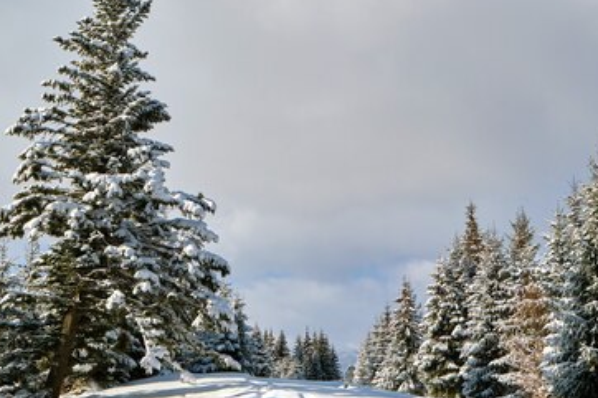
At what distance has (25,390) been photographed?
58.2ft

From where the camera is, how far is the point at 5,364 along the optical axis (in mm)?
19275

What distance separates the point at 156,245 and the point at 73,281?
256 cm

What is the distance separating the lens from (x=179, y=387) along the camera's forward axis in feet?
62.9

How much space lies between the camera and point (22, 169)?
59.3 ft

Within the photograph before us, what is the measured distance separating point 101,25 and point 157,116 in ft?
11.3

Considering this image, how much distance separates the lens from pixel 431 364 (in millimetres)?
39168

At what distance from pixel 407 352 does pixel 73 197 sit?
35.5m

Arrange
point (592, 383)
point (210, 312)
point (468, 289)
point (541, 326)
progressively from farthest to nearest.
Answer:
point (468, 289)
point (541, 326)
point (592, 383)
point (210, 312)

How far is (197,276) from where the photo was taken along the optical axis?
58.4ft

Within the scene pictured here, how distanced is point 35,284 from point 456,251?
103 feet

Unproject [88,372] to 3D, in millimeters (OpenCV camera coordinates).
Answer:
(-7858, 6619, 23585)

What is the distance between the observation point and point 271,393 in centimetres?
1792

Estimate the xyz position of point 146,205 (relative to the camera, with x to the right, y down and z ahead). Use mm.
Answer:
(-4465, 227, 18499)

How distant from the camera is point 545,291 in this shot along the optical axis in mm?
28736

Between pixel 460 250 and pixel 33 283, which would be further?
pixel 460 250

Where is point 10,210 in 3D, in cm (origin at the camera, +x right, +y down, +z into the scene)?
(-798, 36, 1799)

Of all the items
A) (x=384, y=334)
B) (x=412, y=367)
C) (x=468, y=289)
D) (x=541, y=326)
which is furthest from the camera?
(x=384, y=334)

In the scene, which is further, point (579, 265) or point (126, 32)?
point (579, 265)

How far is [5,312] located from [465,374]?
25.2 meters

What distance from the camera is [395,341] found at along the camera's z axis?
49.5 metres

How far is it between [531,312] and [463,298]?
9607 mm

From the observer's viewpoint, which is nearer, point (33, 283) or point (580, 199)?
point (33, 283)
